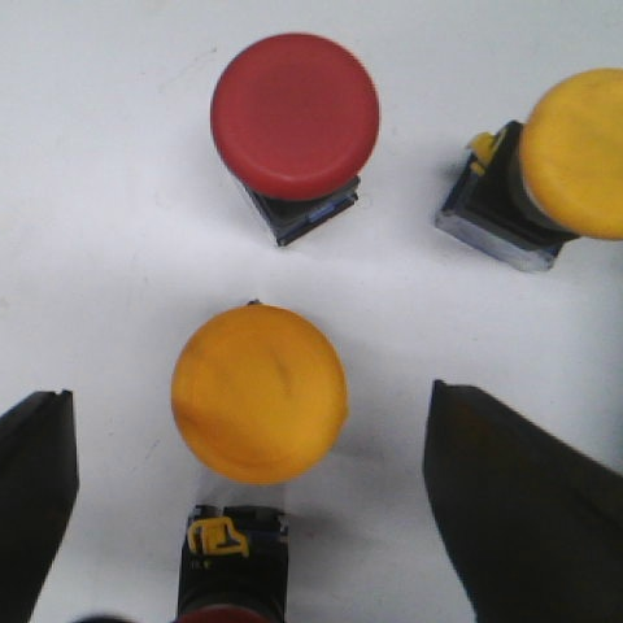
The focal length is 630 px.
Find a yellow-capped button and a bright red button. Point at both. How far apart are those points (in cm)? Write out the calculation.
Yellow-capped button: pixel (593, 135), depth ≈ 13.9 cm
Bright red button: pixel (293, 103), depth ≈ 14.3 cm
Offset in the image plane ≈ 6.5 cm
Depth offset = 14.3 - 13.9 = 0.4 cm
Distance = √(offset in the image plane² + depth offset²) = √(6.5² + 0.4²) = 6.5 cm
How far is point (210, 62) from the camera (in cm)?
22.3
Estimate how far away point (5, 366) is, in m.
0.215
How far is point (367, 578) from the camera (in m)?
0.204
